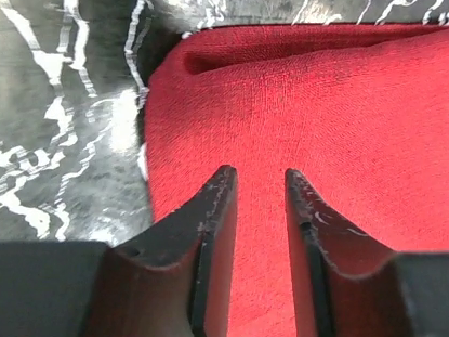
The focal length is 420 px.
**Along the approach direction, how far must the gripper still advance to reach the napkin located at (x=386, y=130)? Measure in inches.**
2.4

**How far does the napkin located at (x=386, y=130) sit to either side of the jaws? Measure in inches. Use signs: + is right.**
+2.6

